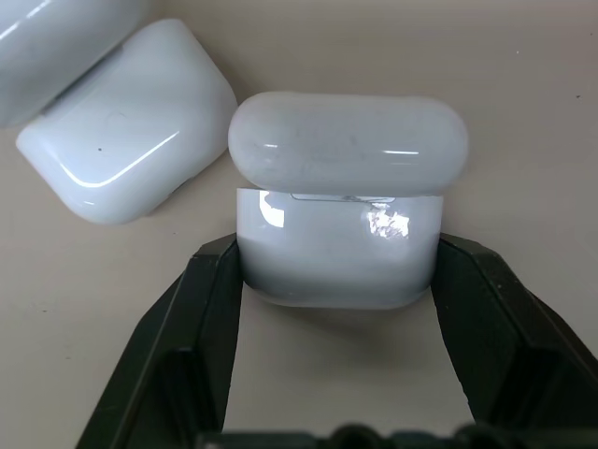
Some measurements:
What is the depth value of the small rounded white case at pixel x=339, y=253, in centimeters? 8.2 cm.
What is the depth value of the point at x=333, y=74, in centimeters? 9.1 cm.
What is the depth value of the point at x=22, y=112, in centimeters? 7.4 cm.
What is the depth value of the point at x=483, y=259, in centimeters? 7.5 cm.
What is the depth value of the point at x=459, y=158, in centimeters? 7.2 cm.
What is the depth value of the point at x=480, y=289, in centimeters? 7.0 cm.
